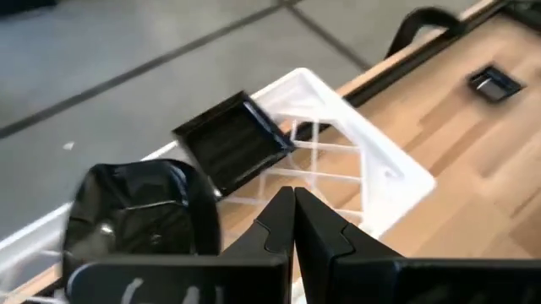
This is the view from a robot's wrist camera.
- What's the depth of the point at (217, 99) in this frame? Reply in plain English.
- As far as I can tell, the point at (217, 99) is 1.514 m from the camera.
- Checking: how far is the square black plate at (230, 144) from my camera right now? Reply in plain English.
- The camera is separated from the square black plate at (230, 144) by 0.192 m.
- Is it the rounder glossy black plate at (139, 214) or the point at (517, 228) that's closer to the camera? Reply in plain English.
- Of the rounder glossy black plate at (139, 214) and the point at (517, 228), nearest the camera position is the rounder glossy black plate at (139, 214).
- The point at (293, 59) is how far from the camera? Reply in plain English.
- The image puts the point at (293, 59) at a depth of 1.671 m.
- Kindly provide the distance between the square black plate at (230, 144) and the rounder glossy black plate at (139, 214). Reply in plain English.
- The straight-line distance between the square black plate at (230, 144) and the rounder glossy black plate at (139, 214) is 0.072 m.
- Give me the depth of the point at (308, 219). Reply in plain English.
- Looking through the camera, the point at (308, 219) is about 0.079 m away.
